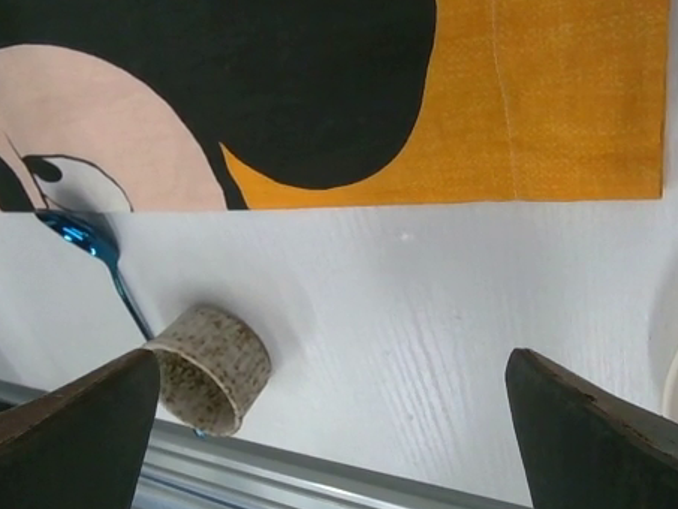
If the camera swivels sideways, in which direction, right or left, is the speckled cup lost before it is ever centred? right
Suppose the robot wants the speckled cup to leave its view as fast as possible. Should it rotate the camera left or right? right
